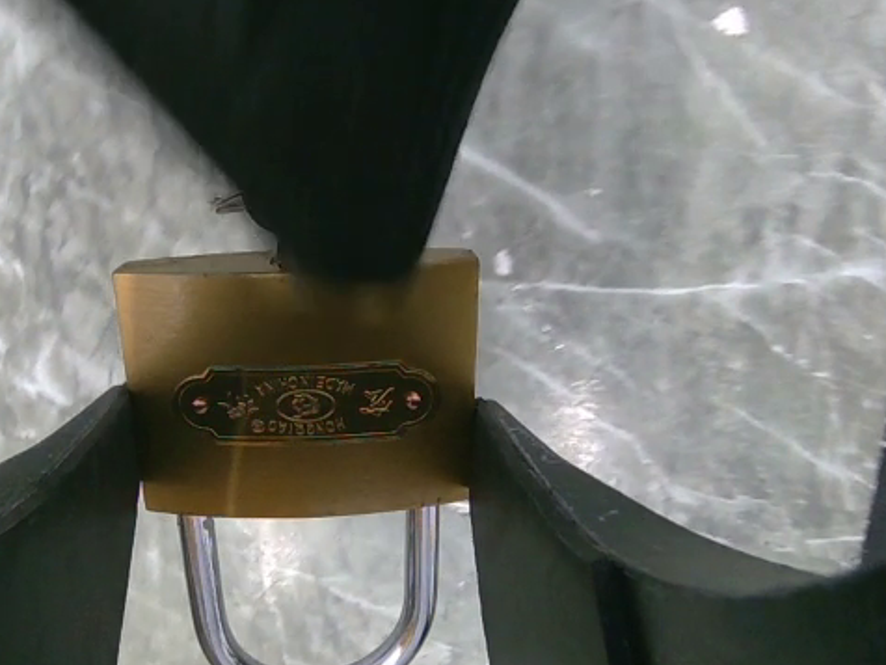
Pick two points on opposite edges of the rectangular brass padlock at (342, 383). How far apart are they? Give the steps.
True size ≈ 6.4 cm
Edges: (131, 388), (473, 381)
Size in pixels = √((473 - 131)² + (388 - 381)²) = 342 px
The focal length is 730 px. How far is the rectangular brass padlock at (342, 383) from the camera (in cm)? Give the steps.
Depth = focal length × true size / size in pixels = 730 × 6.4 / 342 = 13.7 cm
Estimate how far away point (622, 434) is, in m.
0.247
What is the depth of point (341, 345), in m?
0.132
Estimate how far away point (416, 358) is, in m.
0.134
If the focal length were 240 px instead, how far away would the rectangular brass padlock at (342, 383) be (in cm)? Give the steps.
Depth = focal length × true size / size in pixels = 240 × 6.4 / 342 = 4.5 cm
